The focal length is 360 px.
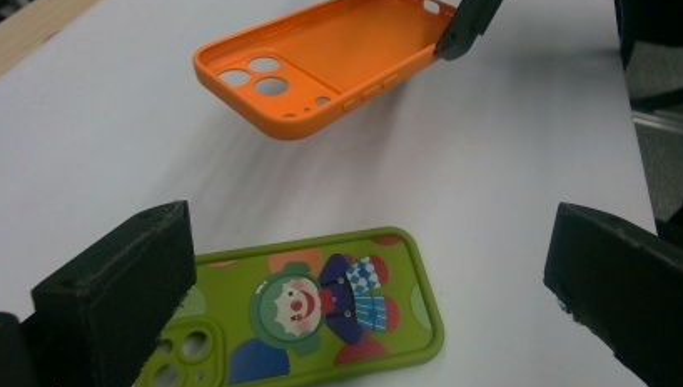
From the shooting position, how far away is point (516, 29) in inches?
14.12

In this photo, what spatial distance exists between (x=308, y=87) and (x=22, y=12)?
401 mm

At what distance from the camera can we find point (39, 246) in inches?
8.29

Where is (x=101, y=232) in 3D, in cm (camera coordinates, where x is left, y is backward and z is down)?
(14.6, -21.7, 2.4)

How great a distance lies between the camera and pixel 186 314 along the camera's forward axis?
184 millimetres

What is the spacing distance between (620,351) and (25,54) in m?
0.471

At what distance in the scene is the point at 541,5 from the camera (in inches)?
15.17

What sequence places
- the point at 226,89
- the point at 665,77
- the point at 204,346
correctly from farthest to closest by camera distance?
1. the point at 665,77
2. the point at 204,346
3. the point at 226,89

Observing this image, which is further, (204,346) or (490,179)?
(490,179)

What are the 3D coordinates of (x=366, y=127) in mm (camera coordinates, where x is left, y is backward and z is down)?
(-19, -276, -50)

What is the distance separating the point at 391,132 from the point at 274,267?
13.7 cm

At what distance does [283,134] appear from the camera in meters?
0.142

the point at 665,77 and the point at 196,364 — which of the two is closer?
the point at 196,364

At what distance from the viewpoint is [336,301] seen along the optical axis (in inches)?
7.56

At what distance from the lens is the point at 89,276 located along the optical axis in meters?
0.056

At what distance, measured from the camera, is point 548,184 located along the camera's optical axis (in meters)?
0.257

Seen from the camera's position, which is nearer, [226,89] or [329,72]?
[226,89]

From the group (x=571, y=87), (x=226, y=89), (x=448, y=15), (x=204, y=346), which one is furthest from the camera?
(x=571, y=87)

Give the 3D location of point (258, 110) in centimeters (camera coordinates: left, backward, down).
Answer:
(3.3, -14.3, -3.3)

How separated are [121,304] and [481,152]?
25.7 centimetres

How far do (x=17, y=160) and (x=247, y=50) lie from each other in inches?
7.49

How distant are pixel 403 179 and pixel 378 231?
53 millimetres

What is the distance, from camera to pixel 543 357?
19.4cm
